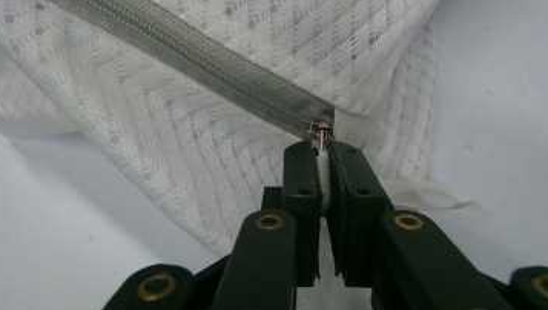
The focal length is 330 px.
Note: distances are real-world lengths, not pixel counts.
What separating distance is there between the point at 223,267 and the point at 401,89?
10.5 centimetres

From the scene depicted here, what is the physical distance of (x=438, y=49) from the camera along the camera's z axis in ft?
0.470

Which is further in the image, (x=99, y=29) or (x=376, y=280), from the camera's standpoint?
(x=99, y=29)

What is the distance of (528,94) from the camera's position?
13.1 cm

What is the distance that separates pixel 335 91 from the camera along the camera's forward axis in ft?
0.361

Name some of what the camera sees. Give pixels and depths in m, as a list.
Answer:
- zipper [174,43]: 0.127 m

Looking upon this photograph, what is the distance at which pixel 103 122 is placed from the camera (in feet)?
0.429

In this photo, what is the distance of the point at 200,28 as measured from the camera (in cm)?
12.1

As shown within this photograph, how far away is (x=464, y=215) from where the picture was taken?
0.121 meters

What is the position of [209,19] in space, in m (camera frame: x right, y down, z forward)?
(-0.022, -0.048, 0.119)

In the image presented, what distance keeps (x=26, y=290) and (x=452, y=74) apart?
19.8 cm

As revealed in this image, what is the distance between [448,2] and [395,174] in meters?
0.093

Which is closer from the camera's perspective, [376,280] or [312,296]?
[376,280]

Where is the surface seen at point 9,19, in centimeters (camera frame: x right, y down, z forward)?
(-11.0, -5.7, 14.4)

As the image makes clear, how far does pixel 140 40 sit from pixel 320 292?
0.375 ft

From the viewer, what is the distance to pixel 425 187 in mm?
125

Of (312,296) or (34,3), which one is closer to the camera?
(312,296)

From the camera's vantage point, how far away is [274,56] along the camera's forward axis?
114mm
